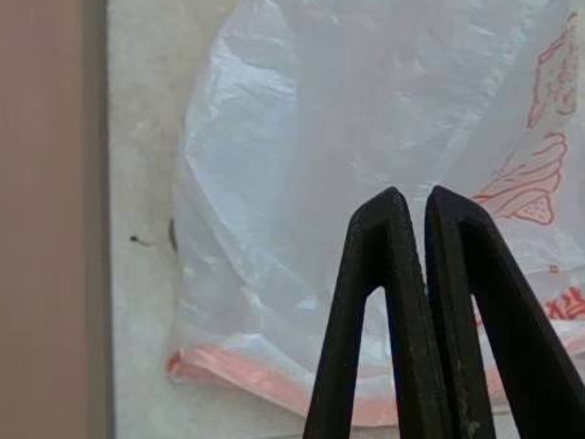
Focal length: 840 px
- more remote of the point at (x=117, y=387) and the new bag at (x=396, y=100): The point at (x=117, y=387)
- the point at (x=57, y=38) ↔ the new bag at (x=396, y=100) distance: 282 millimetres
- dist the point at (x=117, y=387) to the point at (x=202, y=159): 206 millimetres
